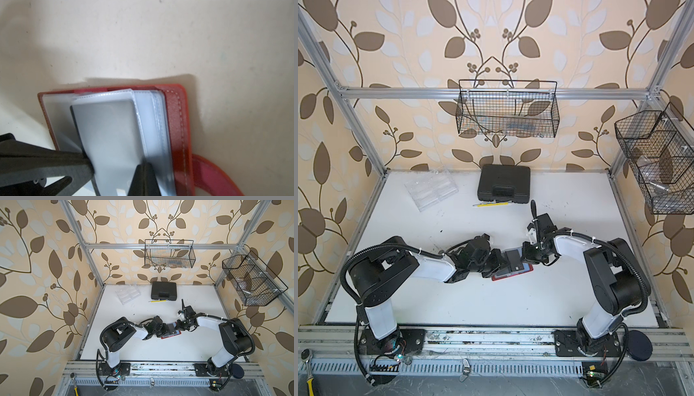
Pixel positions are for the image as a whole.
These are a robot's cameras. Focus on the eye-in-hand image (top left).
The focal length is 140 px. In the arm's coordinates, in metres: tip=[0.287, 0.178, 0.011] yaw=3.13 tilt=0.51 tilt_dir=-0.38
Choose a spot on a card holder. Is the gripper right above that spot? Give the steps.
Card holder: at (178, 123)
Where the gripper would land: (147, 166)
Gap right in the image: about 0.022 m
Gap up in the image: about 0.040 m
Image right, in the arm's axes = (cos(yaw), sin(yaw)) = (cos(3.13), sin(3.13)) = (-1.000, 0.012)
Image up, in the arm's axes = (-sin(yaw), cos(yaw)) = (-0.012, -1.000)
Move = gap right * image right + gap up * image up = 0.022 * (-1.000, 0.012) + 0.040 * (-0.012, -1.000) = (-0.022, -0.040) m
Goal = tip + move = (0.287, 0.178) + (-0.022, -0.040) = (0.265, 0.138) m
Distance to move = sqrt((-0.022)^2 + (-0.040)^2) = 0.046 m
Lined up (within 0.02 m)? 0.046 >= 0.02, so no
